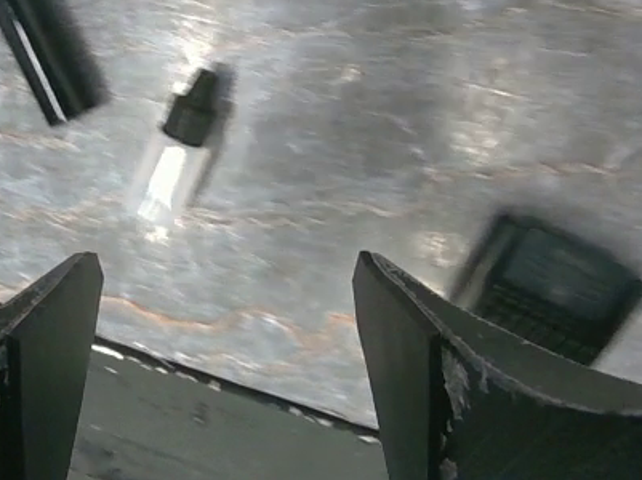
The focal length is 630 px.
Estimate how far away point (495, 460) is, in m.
0.072
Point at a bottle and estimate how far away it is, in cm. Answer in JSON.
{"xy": [175, 151], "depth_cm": 20.3}
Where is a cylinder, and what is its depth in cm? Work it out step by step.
Pixel: (29, 21)
Edges: (5, 37), (64, 7)
Size in pixels = √((64 − 5)² + (37 − 7)²) = 66 px
Real size ≈ 2.3 cm
Depth = focal length × real size ÷ size in pixels = 630 × 2.3 ÷ 66 = 22.0 cm
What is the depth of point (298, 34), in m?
0.200
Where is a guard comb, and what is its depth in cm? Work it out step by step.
Pixel: (551, 290)
Edges: (475, 249), (621, 322)
Size in pixels = √((621 − 475)² + (322 − 249)²) = 163 px
Real size ≈ 4.9 cm
Depth = focal length × real size ÷ size in pixels = 630 × 4.9 ÷ 163 = 18.9 cm
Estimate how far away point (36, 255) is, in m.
0.245
